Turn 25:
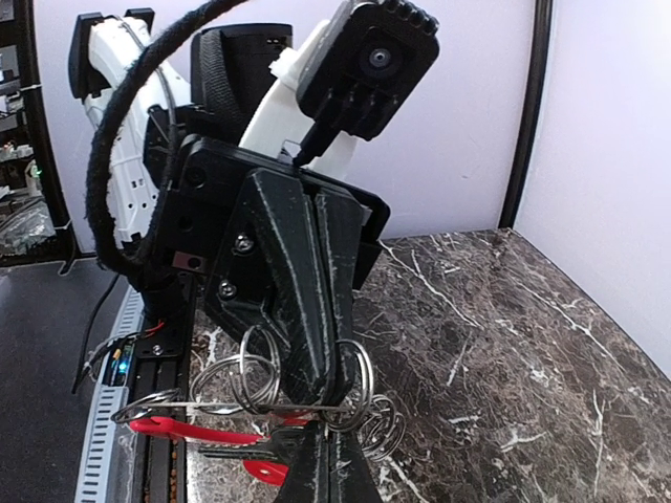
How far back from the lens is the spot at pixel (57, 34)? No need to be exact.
~42 cm
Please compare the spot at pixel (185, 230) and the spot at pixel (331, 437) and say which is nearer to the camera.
the spot at pixel (331, 437)
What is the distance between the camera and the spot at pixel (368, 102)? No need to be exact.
~12 cm
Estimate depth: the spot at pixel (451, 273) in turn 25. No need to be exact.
~63 cm
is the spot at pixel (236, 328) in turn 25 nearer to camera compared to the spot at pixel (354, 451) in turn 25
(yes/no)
no
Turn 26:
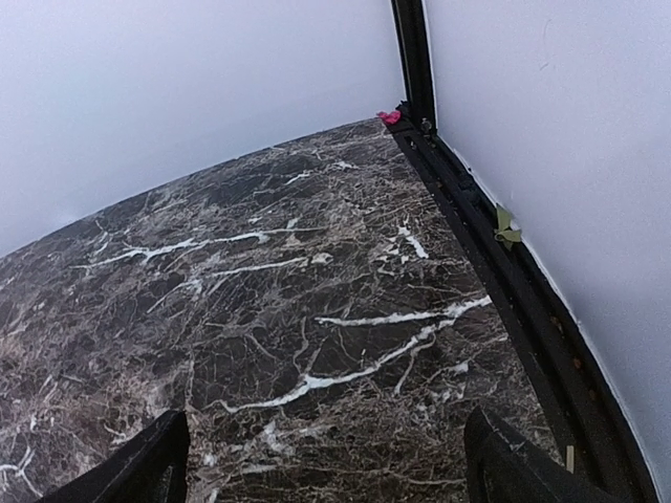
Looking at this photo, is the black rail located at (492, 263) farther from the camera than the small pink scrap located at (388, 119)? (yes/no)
no
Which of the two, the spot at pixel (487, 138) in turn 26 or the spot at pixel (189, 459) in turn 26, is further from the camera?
the spot at pixel (487, 138) in turn 26
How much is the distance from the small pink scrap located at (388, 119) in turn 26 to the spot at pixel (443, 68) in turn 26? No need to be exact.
~10 cm
